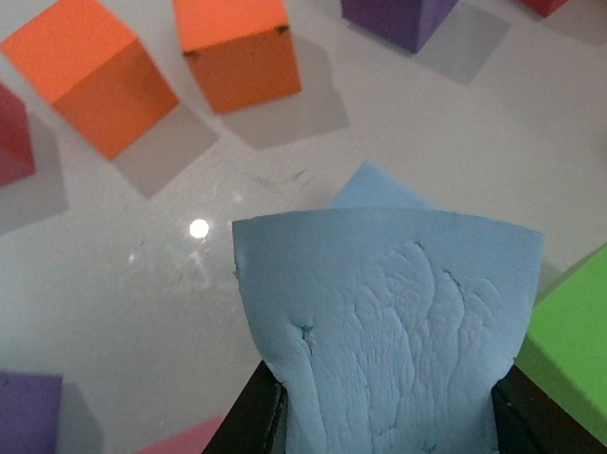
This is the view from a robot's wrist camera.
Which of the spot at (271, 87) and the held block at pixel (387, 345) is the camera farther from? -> The spot at (271, 87) is farther.
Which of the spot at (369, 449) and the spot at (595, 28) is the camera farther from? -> The spot at (595, 28) is farther.
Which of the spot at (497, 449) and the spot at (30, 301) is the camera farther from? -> The spot at (30, 301) is farther.
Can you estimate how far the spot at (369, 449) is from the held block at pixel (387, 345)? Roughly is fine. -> Looks like 18 millimetres.
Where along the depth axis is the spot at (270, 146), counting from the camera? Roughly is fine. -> Maybe 304 millimetres.
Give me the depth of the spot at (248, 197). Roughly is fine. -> Maybe 293 millimetres.
